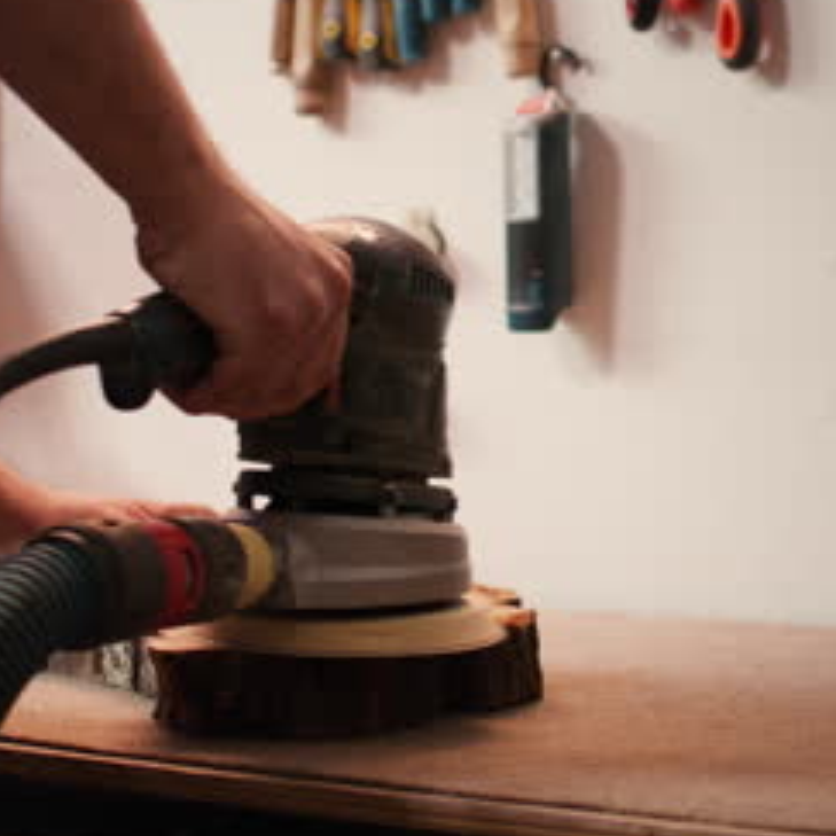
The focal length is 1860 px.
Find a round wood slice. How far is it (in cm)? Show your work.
Location: (345, 676)
Edges: (156, 689), (538, 655)
Size in pixels = sqrt((538 - 156)^2 + (689 - 655)^2) = 384 px
Physical size: about 21.0 cm
Depth = focal length * physical size / size in pixels = 1860 * 21.0 / 384 = 101.7 cm
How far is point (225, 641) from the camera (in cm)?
102.2
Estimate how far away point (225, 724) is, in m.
1.02
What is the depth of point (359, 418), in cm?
104.8
